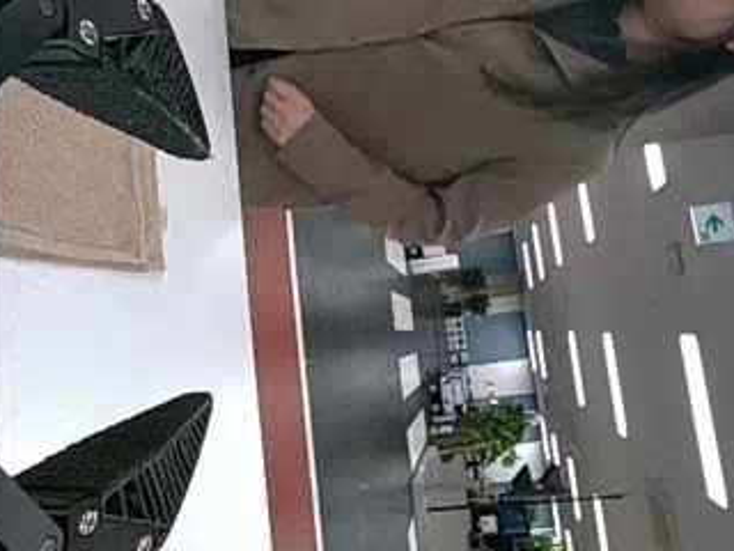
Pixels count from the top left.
1. What is the true 3D distance from point [723, 299] to point [143, 393], in m?
I get 3.62 meters.
2. In terms of distance from the camera, does point [90, 132] exceed point [258, 338]? Reply YES or NO.
NO
3. Point [361, 320] is how far from the camera, in m?
Its depth is about 4.96 meters.
4. What's the depth of point [677, 272] in this frame, in m?
Depth: 3.67 meters.
5. From the camera's viewpoint, is point [223, 350] closer in than point [143, 393]? Reply YES or NO.
NO
